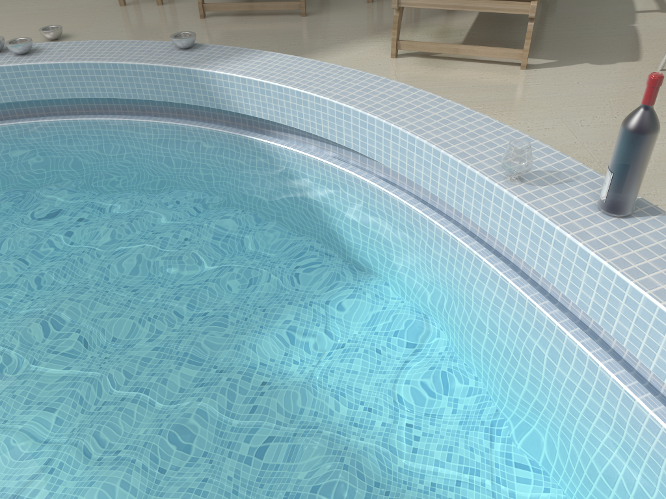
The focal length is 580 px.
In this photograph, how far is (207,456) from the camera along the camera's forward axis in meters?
1.56

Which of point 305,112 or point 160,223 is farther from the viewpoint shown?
point 305,112

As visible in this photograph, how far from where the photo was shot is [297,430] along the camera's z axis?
1.62 meters

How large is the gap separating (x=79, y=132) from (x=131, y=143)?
0.37m

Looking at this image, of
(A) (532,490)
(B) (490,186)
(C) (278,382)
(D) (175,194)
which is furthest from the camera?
(D) (175,194)

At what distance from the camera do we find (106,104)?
334 cm

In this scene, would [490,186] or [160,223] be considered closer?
[490,186]

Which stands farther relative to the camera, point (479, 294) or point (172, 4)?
point (172, 4)

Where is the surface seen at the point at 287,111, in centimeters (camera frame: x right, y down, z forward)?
(-22, -67, 279)

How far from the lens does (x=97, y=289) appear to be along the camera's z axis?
83.6 inches

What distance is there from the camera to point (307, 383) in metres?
1.75

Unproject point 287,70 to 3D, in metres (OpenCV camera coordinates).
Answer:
(-0.23, -0.89, 2.87)

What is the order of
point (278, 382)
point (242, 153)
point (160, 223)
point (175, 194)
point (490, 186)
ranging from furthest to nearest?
point (242, 153), point (175, 194), point (160, 223), point (490, 186), point (278, 382)

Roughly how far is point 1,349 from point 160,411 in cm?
65

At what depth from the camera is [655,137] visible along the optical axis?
1.62 m

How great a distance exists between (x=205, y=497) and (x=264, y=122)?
6.76 feet

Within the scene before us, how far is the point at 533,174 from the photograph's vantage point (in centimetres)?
200

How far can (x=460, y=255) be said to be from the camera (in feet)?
7.23

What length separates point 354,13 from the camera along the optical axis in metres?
3.85

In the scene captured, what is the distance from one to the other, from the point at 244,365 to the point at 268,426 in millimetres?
246

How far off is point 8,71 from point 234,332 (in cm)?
223

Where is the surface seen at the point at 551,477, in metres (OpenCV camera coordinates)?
(0.56, 0.58, 1.48)

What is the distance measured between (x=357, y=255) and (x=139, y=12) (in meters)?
2.92
